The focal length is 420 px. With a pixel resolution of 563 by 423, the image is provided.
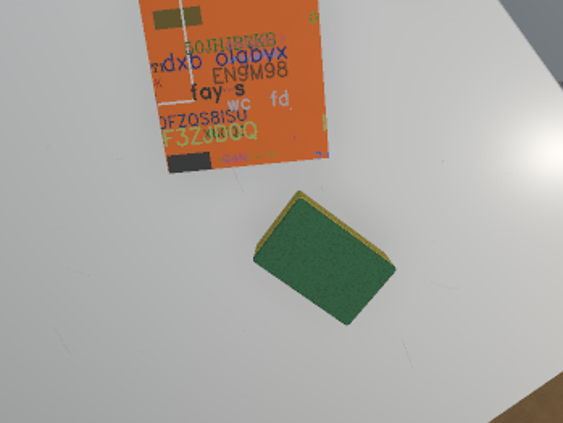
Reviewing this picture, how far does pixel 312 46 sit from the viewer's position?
12.85 inches

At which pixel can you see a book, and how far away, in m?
[233, 42], 0.327 m

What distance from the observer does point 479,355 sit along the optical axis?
401 millimetres

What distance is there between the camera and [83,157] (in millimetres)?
365

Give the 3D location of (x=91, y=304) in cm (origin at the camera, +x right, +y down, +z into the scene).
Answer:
(-18.2, 8.9, 39.5)

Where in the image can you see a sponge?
(323, 259)

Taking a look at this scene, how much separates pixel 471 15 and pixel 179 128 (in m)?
0.25

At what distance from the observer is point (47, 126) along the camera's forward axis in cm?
36.0

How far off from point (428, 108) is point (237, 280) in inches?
8.80

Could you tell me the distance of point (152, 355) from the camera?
1.333ft

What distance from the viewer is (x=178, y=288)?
1.280 ft

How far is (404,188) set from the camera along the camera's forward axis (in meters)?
0.37

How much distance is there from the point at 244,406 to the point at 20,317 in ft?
0.77

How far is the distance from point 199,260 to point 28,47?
222 mm

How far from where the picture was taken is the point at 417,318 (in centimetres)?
39.3

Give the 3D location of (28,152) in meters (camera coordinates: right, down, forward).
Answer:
(-0.218, -0.050, 0.365)
